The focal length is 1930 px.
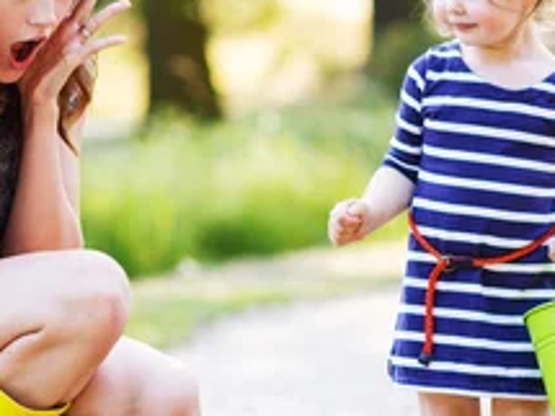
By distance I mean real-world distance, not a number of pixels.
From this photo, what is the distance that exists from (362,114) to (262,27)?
1000 cm

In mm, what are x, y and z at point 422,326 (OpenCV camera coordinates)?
(276, 228, 3722)

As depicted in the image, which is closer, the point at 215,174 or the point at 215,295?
the point at 215,295

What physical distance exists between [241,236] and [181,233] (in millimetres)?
446

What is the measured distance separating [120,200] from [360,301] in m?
2.59

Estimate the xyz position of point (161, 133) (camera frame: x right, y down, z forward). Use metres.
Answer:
(-0.84, -0.54, 13.94)

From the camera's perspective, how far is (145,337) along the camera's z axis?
286 inches

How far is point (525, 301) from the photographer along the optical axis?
3690mm

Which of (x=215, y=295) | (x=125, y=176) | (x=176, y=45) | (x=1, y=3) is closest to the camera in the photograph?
(x=1, y=3)

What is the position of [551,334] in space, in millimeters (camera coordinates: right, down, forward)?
(486, 225, 3473)

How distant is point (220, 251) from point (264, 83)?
13.2 meters

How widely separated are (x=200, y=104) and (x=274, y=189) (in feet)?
14.3

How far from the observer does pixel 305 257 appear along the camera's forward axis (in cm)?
1061

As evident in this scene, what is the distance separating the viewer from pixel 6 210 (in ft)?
12.8

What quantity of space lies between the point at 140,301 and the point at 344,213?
478cm

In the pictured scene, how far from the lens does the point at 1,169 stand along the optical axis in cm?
384

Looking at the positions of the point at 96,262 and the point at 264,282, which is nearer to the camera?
the point at 96,262

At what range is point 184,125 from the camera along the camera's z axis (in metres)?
14.3

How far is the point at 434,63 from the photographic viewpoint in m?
3.85

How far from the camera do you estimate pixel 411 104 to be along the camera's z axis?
3.84 metres

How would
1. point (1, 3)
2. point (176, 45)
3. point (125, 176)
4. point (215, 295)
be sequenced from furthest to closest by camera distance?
point (176, 45) → point (125, 176) → point (215, 295) → point (1, 3)

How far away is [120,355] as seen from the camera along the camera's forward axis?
3776 mm

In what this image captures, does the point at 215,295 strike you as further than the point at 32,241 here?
Yes
